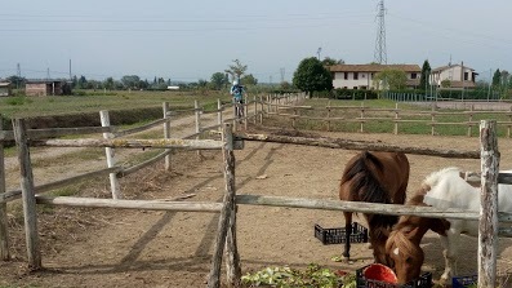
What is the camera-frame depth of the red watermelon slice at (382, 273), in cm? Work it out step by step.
Edges: (362, 272), (397, 279)
Actual span parallel to the image plane ≈ 32.1 cm
Span in pixels = √((397 - 362)² + (279 - 272)²) = 36 px
Focal length ≈ 520 px
Distance from the camera = focal length × actual span / span in pixels = 520 × 32.1 / 36 = 463.7 cm
